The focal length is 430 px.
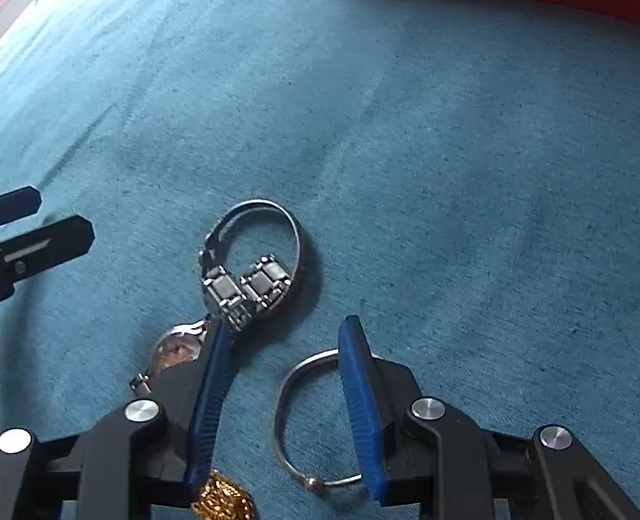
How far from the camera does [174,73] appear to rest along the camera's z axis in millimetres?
238

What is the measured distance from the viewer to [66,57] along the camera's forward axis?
32.7 cm

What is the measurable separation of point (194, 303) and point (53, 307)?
0.322 ft

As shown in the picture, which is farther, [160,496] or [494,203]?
[494,203]

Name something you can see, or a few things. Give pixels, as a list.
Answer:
- silver bangle (308,431)

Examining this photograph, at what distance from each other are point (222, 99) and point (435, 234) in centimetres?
13.5

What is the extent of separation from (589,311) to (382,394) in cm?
8.0

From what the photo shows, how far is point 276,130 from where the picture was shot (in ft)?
0.620

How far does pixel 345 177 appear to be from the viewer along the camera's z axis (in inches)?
6.58

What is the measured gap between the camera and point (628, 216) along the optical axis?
12.1cm

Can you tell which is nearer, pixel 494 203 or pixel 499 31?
pixel 494 203

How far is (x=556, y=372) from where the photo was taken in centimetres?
11.6

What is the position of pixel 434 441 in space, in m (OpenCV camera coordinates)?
(0.021, 0.034, 0.073)

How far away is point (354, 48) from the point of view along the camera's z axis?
0.192 m

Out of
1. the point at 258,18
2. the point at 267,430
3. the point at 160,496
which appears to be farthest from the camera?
the point at 258,18

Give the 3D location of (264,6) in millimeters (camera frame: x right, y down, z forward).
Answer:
(-32, -157, 235)

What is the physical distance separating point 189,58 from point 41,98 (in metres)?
0.186

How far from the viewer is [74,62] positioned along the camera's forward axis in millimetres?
312
